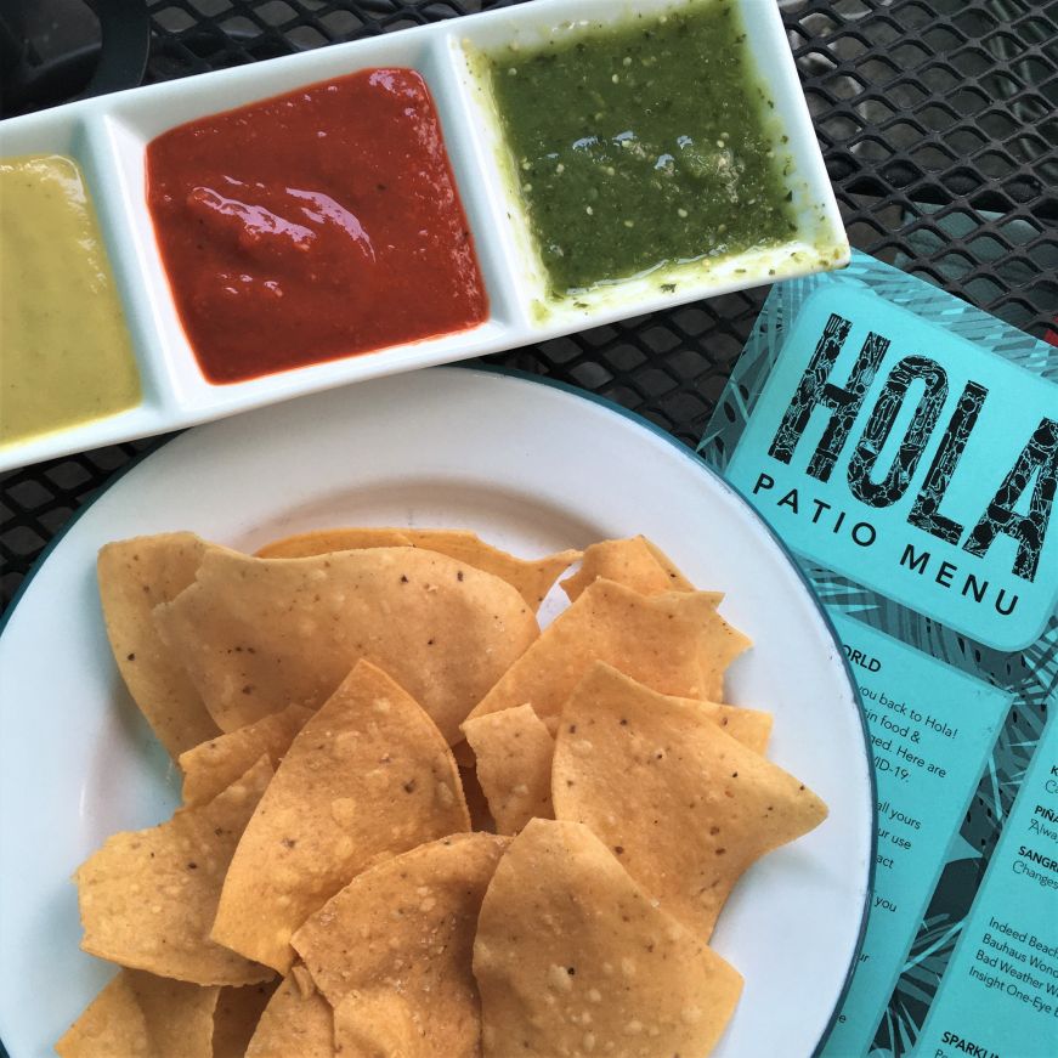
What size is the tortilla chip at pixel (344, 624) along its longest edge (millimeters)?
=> 98 mm.
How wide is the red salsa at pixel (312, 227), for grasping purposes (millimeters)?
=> 79 mm.
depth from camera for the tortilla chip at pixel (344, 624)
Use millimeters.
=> 422 mm.
